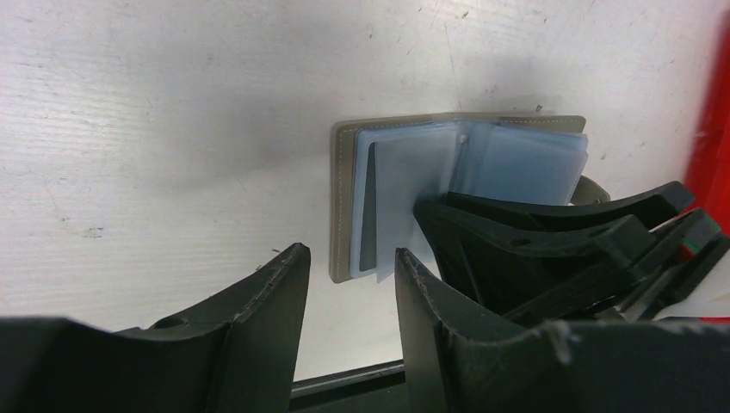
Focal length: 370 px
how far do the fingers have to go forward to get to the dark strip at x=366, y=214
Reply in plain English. Along the tool axis, the dark strip at x=366, y=214 sits beyond the tool tip by 57 millimetres.
